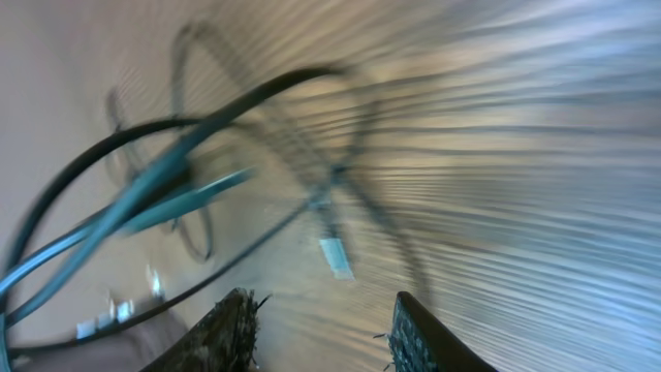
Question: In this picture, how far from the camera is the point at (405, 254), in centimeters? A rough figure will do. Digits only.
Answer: 18

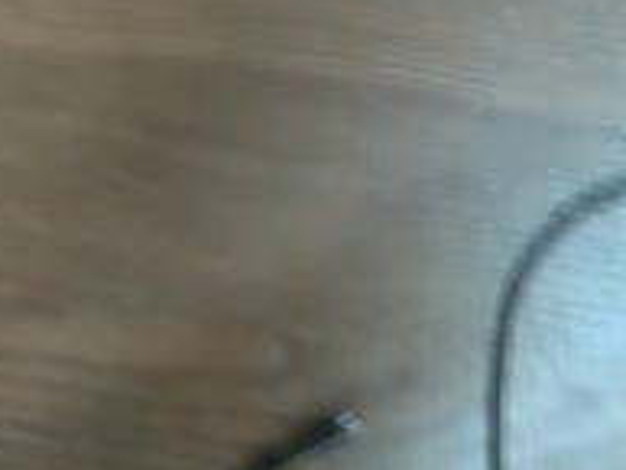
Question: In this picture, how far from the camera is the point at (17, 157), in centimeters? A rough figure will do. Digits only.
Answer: 36

